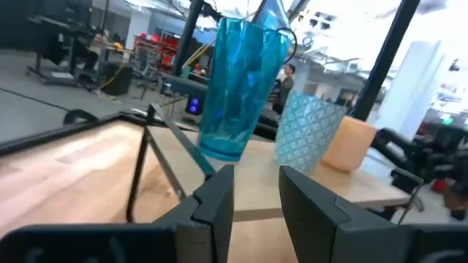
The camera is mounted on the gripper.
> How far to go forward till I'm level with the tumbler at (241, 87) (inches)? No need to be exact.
7 in
